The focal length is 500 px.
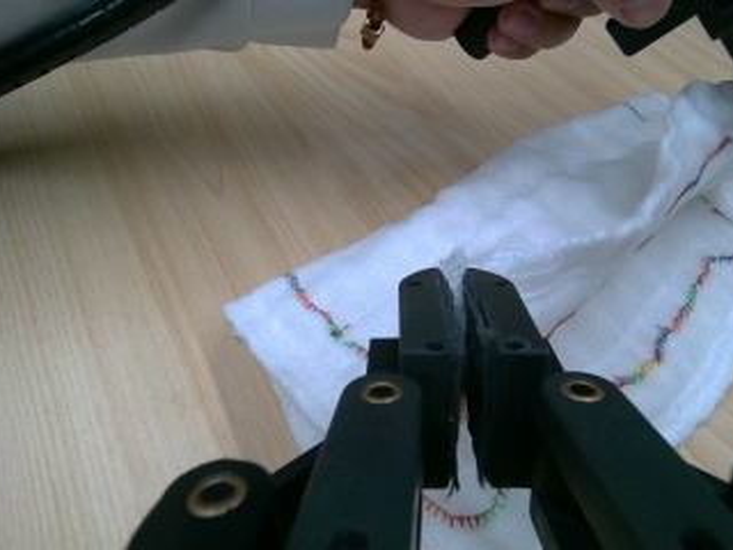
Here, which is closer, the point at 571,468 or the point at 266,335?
the point at 571,468

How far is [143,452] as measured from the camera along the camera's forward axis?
6.70 inches

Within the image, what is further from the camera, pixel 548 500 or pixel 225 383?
pixel 225 383

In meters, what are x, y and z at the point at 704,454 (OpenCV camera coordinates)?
(0.125, 0.067, 0.172)

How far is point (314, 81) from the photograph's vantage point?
0.985ft

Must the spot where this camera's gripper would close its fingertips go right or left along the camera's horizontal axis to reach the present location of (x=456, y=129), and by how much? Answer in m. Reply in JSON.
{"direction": "right", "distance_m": 0.033}

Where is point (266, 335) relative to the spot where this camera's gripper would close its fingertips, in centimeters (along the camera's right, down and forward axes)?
(-5.6, 1.4, 8.0)

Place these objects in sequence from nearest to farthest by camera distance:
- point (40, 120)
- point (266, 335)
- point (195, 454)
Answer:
1. point (195, 454)
2. point (266, 335)
3. point (40, 120)

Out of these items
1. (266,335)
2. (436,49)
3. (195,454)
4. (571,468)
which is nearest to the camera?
(571,468)

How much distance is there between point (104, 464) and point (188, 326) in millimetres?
54

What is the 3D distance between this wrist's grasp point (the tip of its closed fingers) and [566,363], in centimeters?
10.5

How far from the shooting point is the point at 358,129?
0.905 ft

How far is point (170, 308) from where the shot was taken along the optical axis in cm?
20.4

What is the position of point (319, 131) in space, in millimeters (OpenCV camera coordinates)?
(-25, -78, 273)

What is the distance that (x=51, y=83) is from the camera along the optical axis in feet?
0.94

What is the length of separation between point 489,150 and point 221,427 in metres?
0.19

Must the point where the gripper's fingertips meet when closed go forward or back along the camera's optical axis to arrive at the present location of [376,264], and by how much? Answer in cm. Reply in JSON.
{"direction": "forward", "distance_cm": 9.2}

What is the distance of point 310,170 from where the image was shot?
0.834 feet

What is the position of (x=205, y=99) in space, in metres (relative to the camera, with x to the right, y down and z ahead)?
(-0.089, -0.098, 0.285)

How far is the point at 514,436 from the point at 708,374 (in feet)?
0.54

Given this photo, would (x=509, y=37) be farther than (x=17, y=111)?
No

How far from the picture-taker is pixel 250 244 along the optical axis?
225 mm

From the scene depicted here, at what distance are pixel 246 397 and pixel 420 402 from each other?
126 millimetres

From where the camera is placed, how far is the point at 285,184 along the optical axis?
0.25 meters

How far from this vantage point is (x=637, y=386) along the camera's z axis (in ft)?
0.61

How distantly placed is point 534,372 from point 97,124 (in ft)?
0.89

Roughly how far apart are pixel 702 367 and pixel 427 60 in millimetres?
241
